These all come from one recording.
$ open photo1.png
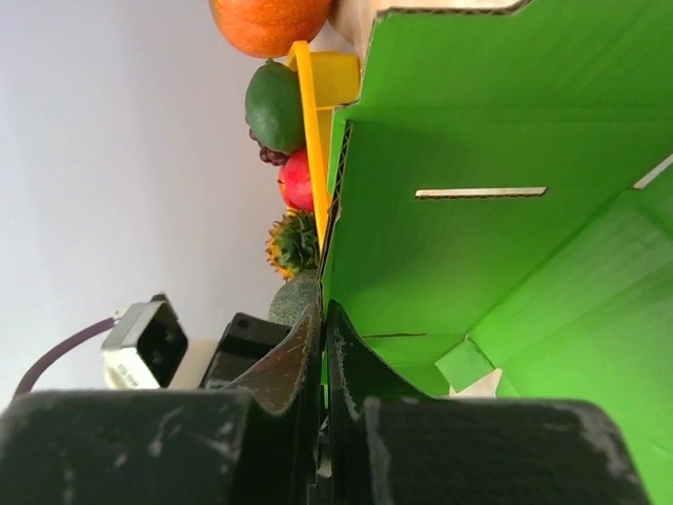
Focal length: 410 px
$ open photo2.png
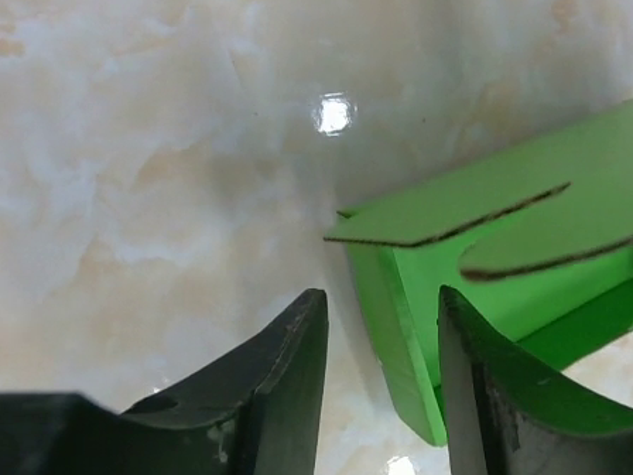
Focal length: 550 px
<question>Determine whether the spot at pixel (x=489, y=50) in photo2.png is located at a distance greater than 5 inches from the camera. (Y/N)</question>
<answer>Y</answer>
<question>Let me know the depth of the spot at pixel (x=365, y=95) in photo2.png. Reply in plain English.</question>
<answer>The distance from the camera to the spot at pixel (x=365, y=95) in photo2.png is 7.0 inches.</answer>
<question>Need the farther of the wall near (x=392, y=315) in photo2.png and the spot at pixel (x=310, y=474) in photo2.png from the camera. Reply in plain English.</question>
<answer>Of the two, the wall near (x=392, y=315) in photo2.png and the spot at pixel (x=310, y=474) in photo2.png, the farther is the wall near (x=392, y=315) in photo2.png.</answer>
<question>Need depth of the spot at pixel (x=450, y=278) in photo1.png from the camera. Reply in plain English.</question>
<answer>By my estimate, the spot at pixel (x=450, y=278) in photo1.png is 6.8 inches from the camera.</answer>
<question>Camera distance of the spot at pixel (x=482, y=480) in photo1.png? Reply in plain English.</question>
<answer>From the lens, the spot at pixel (x=482, y=480) in photo1.png is about 1.2 inches away.</answer>
